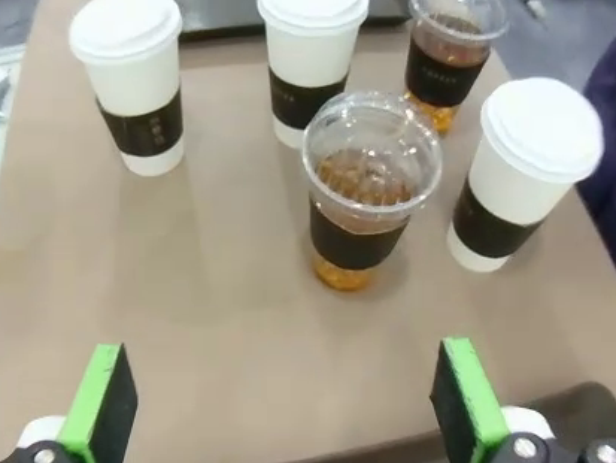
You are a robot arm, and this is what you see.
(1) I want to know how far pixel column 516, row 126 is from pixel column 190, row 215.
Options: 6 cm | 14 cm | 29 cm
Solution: 29 cm
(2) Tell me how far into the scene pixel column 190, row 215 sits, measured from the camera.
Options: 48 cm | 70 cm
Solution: 48 cm
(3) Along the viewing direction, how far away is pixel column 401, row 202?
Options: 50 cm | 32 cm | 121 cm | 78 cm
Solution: 32 cm
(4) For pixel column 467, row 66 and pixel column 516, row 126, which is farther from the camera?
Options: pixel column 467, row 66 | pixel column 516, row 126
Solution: pixel column 467, row 66
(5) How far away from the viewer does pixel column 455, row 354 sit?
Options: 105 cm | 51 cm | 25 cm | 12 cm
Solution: 12 cm
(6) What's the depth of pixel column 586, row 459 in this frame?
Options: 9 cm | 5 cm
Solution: 9 cm
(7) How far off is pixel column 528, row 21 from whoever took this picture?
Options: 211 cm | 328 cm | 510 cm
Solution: 211 cm
